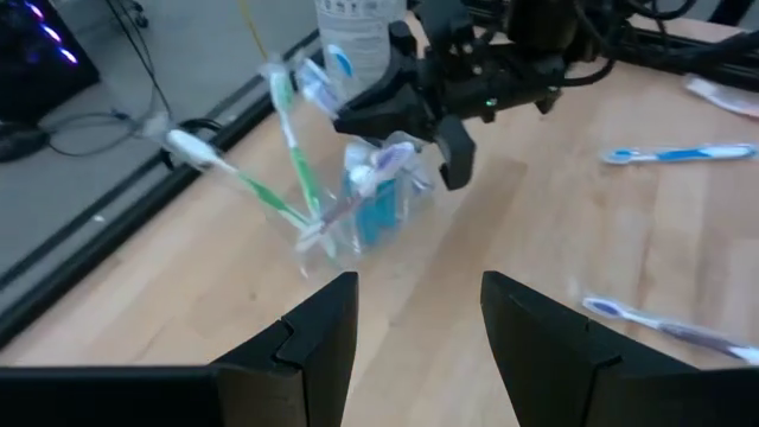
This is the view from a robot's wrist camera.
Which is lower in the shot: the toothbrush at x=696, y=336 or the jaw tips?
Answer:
the toothbrush at x=696, y=336
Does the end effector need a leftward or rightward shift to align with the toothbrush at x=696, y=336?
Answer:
right
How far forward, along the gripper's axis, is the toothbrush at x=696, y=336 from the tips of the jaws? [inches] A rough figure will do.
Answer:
7
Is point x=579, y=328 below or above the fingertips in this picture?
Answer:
below
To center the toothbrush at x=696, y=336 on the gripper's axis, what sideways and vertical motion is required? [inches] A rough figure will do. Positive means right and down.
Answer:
[10, 6]
